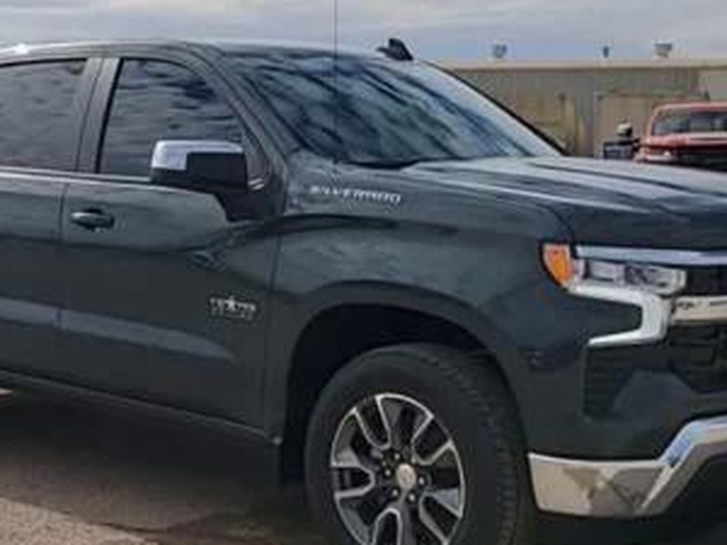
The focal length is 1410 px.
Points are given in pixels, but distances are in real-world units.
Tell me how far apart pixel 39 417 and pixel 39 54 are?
229 centimetres

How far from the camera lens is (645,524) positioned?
4495 mm

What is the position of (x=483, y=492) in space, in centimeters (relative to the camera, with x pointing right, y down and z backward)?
(37, 68, -437)

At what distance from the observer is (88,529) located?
5.54m

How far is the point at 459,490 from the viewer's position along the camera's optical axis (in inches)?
177

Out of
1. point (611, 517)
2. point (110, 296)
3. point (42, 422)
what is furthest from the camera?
point (42, 422)

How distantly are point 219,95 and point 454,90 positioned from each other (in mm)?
1252

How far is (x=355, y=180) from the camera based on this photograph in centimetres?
480

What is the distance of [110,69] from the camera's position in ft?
19.1

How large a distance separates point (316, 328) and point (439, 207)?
675mm

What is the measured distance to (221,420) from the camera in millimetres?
5225

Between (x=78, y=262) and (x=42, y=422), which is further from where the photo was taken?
(x=42, y=422)

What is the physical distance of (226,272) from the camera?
511 centimetres

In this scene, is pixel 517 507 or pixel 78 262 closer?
pixel 517 507

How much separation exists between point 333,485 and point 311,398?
404mm

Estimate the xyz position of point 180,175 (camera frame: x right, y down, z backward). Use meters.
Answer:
(-0.64, -0.34, -4.94)

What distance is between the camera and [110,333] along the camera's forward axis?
218 inches

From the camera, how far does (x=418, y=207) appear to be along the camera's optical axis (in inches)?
180

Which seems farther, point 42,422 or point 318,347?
point 42,422

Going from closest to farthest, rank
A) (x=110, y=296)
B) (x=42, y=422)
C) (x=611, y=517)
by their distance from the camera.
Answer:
(x=611, y=517) < (x=110, y=296) < (x=42, y=422)

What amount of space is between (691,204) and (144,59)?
2375 mm

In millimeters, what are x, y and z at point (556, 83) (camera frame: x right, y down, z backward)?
(5842, -5737, -43476)

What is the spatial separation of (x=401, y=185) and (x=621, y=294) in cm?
88
